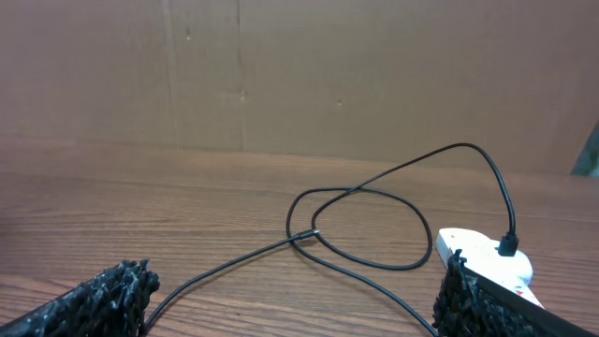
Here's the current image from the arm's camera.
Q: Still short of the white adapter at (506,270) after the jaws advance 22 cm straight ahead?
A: No
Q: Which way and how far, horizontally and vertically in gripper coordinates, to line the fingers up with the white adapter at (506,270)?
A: Right 19.4 cm; down 13.2 cm
